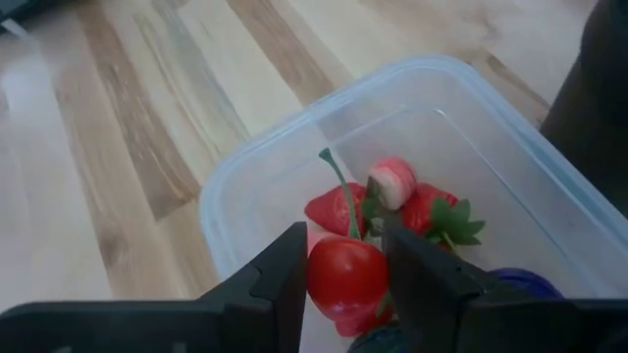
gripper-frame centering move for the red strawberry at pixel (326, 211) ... 0.005 metres to the left / 0.022 metres down.
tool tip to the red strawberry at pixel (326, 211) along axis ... 0.062 metres.
